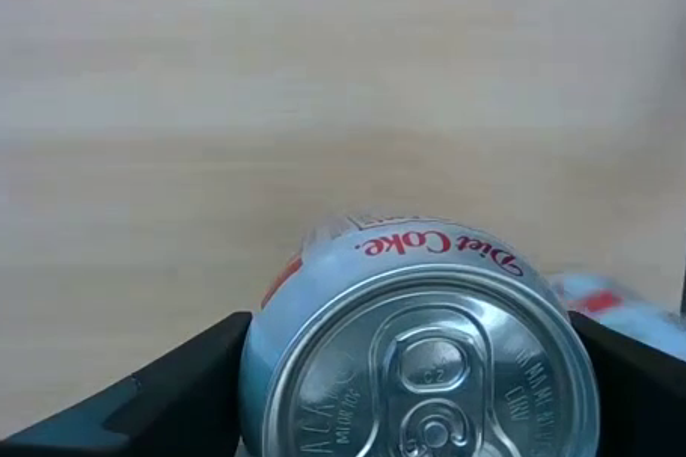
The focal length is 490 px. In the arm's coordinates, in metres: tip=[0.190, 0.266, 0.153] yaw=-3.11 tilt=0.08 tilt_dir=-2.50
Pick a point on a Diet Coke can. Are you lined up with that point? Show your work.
Diet Coke can: at (419, 386)
Where the gripper would land: (413, 341)
Offset right in the picture ≈ -0.004 m
Offset up in the picture ≈ 0.007 m, ignoring height (the point only appears below the landing spot because of the viewpoint)
Picture right, in the arm's axes = (cos(yaw), sin(yaw)) = (cos(-3.11), sin(-3.11)) = (-1.000, -0.032)
Picture up, in the arm's axes = (-sin(yaw), cos(yaw)) = (0.032, -1.000)
Move = offset right × picture right + offset up × picture up = -0.004 × (-1.000, -0.032) + 0.007 × (0.032, -1.000) = (0.004, -0.007) m
Target = tip + move = (0.190, 0.266) + (0.004, -0.007) = (0.194, 0.259) m
Distance to move = √(0.004² + (-0.007)²) = 0.008 m
Lined up (within 0.02 m)? 0.008 < 0.02, so yes
